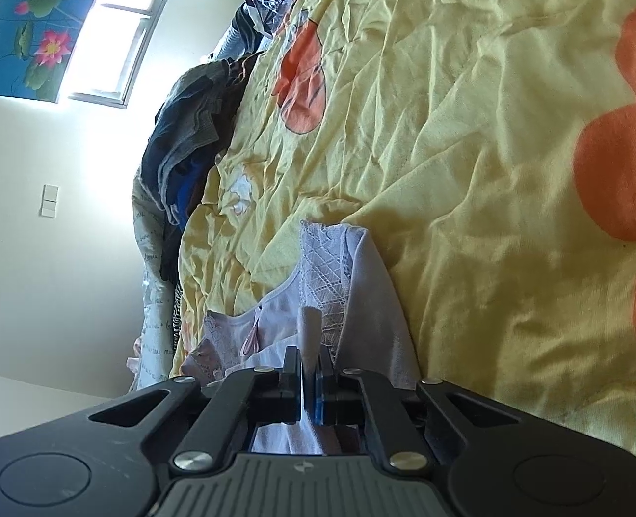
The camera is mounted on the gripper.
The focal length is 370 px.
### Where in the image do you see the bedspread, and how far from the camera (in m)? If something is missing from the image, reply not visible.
(478, 184), 0.11 m

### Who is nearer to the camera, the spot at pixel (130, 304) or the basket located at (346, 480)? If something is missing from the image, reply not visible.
not visible

